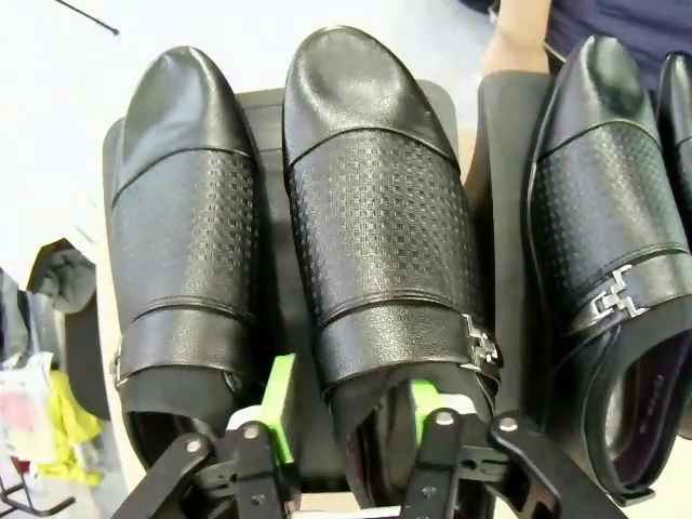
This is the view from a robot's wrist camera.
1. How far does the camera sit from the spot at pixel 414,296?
Somewhere near 12.5 cm.
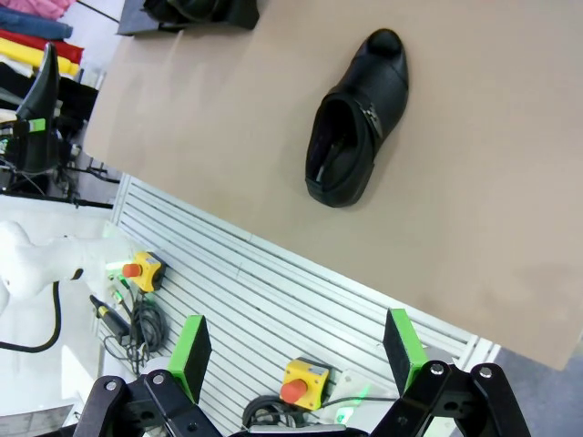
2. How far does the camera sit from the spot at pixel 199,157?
Somewhere near 59.5 cm.
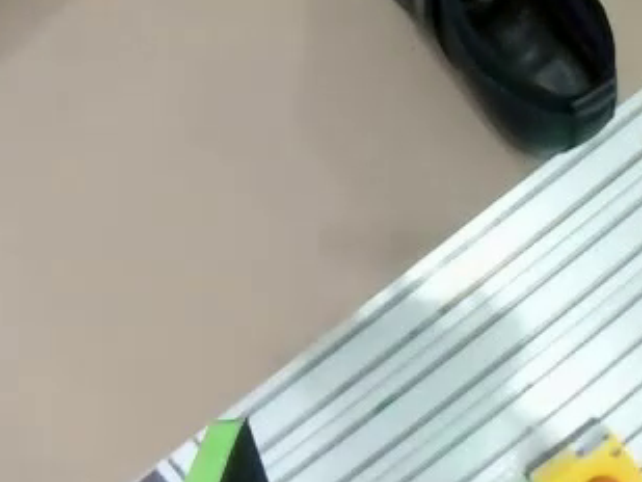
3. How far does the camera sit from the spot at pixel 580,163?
Somewhere near 57.1 cm.
